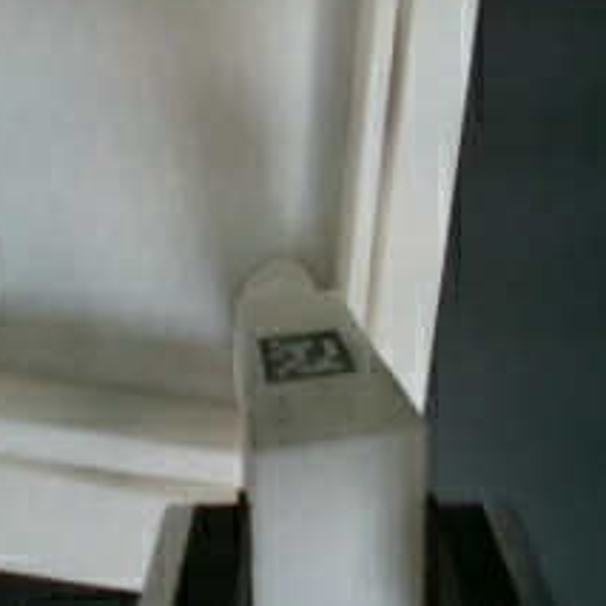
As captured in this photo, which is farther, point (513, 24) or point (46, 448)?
point (513, 24)

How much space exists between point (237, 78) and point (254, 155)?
1.6cm

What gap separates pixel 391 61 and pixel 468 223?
5.9 centimetres

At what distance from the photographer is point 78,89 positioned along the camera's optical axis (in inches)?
5.85

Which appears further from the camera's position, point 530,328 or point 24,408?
point 530,328

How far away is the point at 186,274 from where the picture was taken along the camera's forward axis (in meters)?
0.16

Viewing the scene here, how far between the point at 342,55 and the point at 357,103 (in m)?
0.01

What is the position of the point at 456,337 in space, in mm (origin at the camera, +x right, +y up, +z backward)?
(62, -8, -182)

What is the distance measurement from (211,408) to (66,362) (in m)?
0.05

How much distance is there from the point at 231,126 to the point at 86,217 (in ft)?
0.17

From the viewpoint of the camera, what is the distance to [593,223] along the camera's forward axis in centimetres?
18.4

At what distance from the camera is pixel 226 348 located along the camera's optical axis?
0.16 metres

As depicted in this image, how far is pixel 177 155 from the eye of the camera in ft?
0.51

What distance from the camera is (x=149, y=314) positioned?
16.0 centimetres

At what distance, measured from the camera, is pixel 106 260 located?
0.16 metres

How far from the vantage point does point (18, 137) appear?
14.8 cm

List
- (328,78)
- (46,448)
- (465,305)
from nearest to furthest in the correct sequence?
(46,448) → (328,78) → (465,305)

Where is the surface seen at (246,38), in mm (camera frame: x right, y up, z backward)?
(-20, 51, -155)

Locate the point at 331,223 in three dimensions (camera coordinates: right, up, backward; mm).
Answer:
(11, 17, -166)

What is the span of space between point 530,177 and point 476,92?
30 millimetres

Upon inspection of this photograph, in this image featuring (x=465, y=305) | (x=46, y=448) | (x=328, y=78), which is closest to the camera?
(x=46, y=448)

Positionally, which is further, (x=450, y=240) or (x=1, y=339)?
(x=450, y=240)

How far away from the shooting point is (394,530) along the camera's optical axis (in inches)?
2.91
